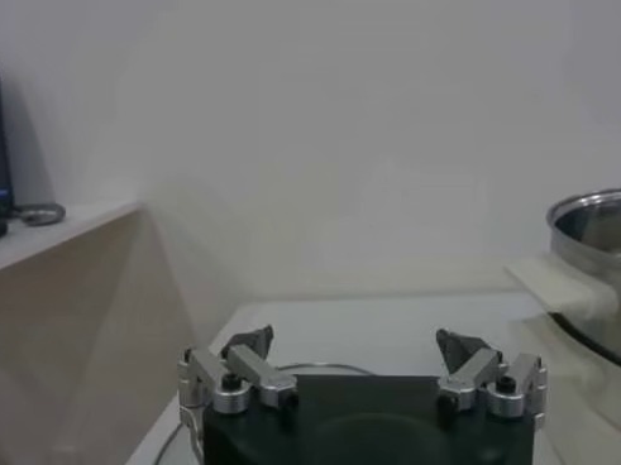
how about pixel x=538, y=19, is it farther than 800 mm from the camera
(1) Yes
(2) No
2

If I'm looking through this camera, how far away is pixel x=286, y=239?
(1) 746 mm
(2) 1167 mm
1

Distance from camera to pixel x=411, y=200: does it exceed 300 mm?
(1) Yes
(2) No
1

